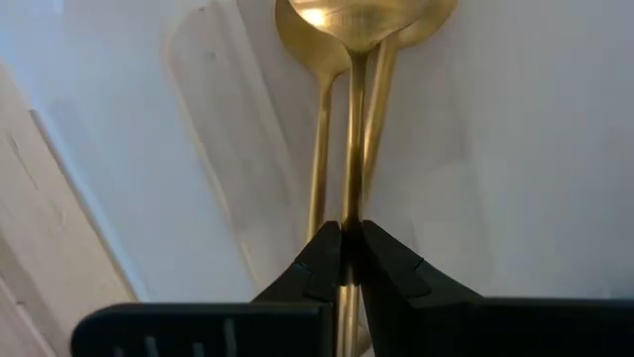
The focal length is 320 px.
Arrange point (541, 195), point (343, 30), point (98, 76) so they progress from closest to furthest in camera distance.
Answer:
point (343, 30), point (98, 76), point (541, 195)

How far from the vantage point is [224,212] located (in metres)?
0.141

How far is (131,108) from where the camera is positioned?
12.8 cm

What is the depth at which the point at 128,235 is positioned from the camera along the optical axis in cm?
13.8

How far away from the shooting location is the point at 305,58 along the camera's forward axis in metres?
0.122

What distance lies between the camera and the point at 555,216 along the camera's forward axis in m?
0.165

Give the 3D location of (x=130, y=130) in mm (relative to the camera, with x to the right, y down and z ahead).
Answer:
(-77, -21, 129)

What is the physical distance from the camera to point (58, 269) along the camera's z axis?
0.136m

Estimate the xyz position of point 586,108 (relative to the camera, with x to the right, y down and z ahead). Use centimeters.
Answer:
(13.1, -3.5, 15.5)

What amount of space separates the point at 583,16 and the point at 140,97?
0.198 metres

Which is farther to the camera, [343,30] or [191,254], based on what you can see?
[191,254]

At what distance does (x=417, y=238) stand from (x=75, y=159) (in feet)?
0.501

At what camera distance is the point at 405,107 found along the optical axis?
5.63 inches

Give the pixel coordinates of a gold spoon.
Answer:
(355, 111)

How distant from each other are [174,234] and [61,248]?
0.047 metres

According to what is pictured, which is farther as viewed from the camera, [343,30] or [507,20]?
[507,20]

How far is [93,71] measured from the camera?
0.123 m

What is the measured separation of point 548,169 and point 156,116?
185 millimetres
